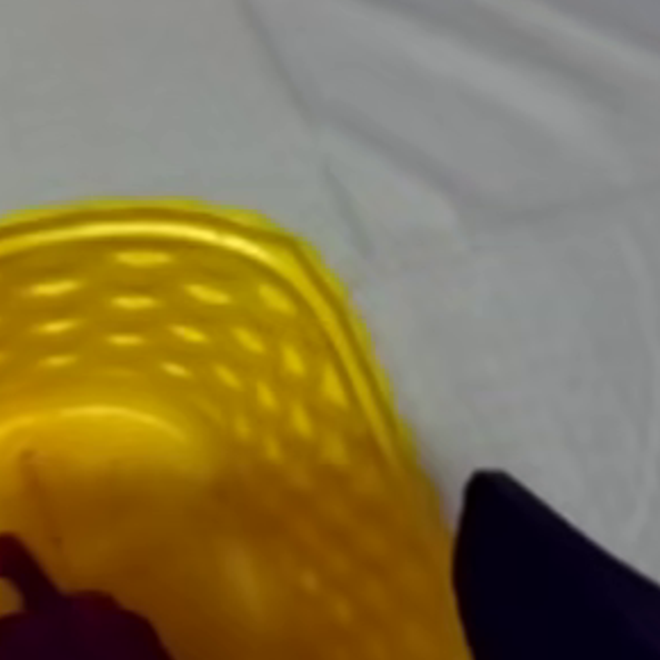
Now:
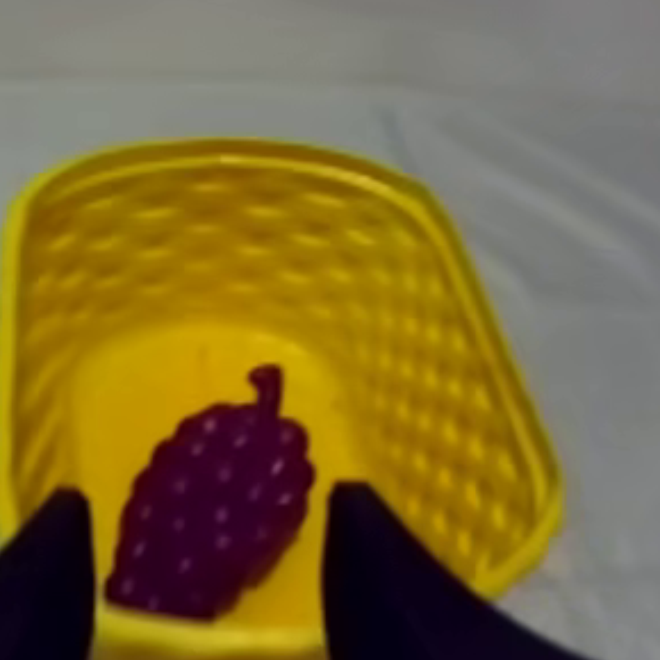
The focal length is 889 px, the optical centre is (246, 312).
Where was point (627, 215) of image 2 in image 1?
[572, 55]
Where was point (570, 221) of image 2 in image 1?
[499, 84]
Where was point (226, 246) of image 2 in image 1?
[15, 332]
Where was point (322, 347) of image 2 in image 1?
[189, 411]
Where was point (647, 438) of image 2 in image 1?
[633, 419]
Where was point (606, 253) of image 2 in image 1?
[553, 127]
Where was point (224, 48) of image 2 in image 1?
out of view
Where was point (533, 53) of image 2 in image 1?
out of view
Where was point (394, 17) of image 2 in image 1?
out of view
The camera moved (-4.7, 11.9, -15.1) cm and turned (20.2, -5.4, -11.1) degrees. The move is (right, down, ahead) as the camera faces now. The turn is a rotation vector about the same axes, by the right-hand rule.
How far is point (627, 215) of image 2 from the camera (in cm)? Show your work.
In image 1: (572, 55)
Lens distortion: too large to triangulate
Estimated depth ≈ 55.5 cm
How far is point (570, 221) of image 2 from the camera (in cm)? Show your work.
In image 1: (499, 84)
Lens distortion: too large to triangulate
Estimated depth ≈ 54.1 cm
